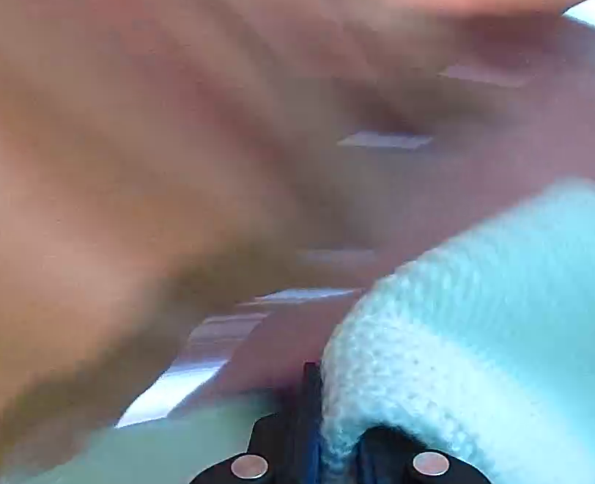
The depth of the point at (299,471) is 7.7 centimeters.
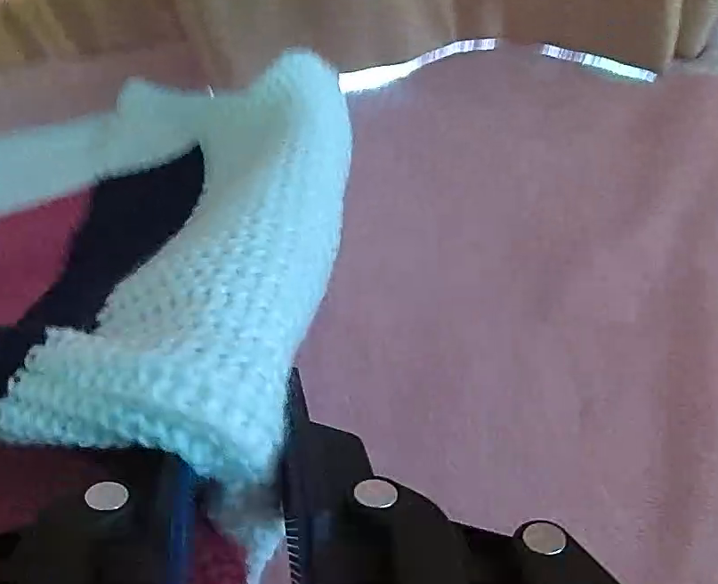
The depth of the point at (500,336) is 17.2 centimeters.
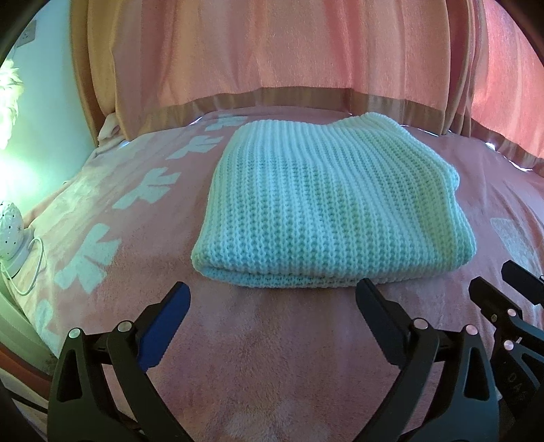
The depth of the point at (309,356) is 11.0 centimeters.
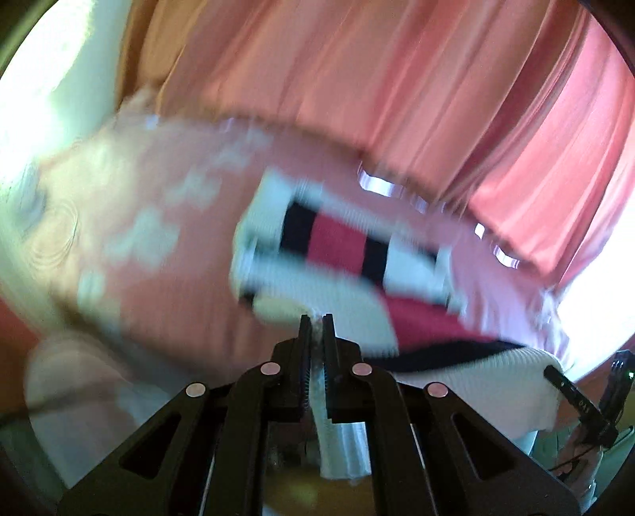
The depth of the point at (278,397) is 6.9 centimeters.
